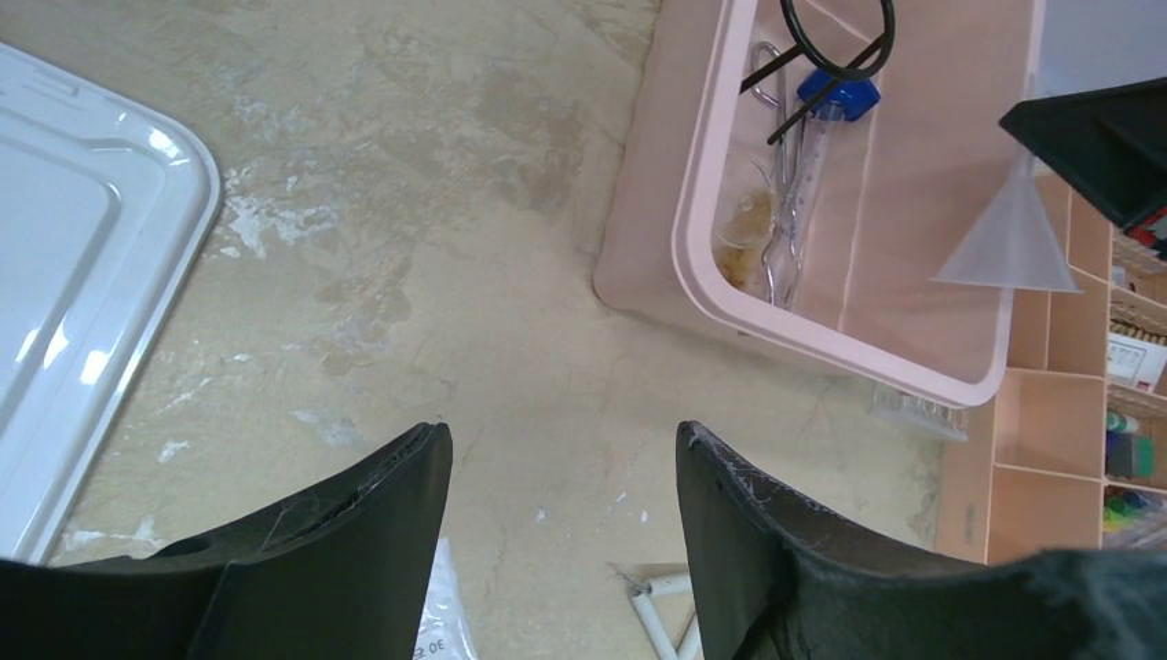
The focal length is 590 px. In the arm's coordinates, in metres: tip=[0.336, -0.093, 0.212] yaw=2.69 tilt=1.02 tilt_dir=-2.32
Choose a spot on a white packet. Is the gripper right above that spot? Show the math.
White packet: pixel (443, 631)
Where the gripper would land: (422, 419)
Error right in the picture ≈ 0.015 m
Error up in the picture ≈ -0.115 m
Picture right, in the arm's axes = (cos(yaw), sin(yaw)) = (cos(2.69), sin(2.69)) = (-0.900, 0.436)
Picture up, in the arm's axes = (-sin(yaw), cos(yaw)) = (-0.436, -0.900)
Move = error right × picture right + error up × picture up = 0.015 × (-0.900, 0.436) + (-0.115) × (-0.436, -0.900) = (0.037, 0.110) m
New position = tip + move = (0.336, -0.093) + (0.037, 0.110) = (0.373, 0.017) m
Distance to move = √(0.037² + 0.110²) = 0.116 m
Lined up (within 0.02 m)? 0.116 ≥ 0.02, so no
